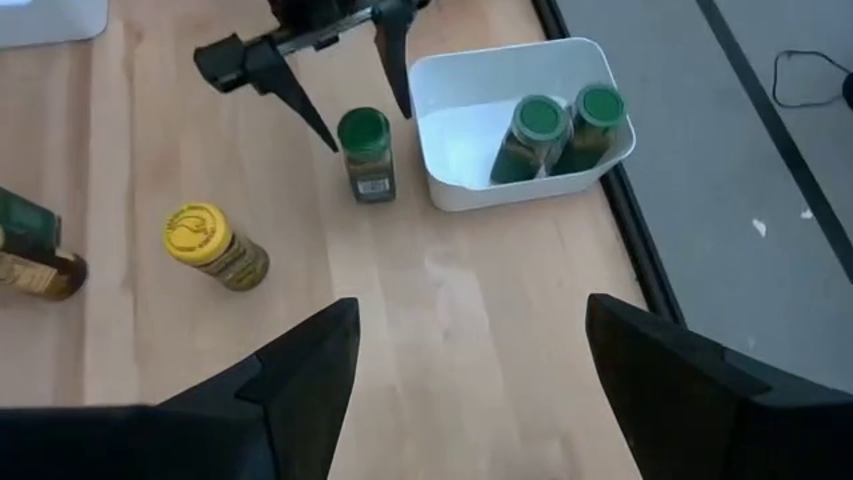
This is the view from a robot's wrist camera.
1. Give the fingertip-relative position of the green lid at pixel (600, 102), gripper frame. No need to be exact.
Right by 14 centimetres, up by 4 centimetres and forward by 29 centimetres
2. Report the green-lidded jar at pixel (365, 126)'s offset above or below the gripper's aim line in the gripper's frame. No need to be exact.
Up by 2 centimetres
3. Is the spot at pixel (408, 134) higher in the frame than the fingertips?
Yes
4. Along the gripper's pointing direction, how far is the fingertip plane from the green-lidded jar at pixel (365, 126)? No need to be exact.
27 centimetres
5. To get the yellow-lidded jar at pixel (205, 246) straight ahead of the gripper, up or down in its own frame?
Down
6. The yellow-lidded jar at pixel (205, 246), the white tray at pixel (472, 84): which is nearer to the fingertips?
The yellow-lidded jar
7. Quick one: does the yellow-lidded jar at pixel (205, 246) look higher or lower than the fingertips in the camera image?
Higher
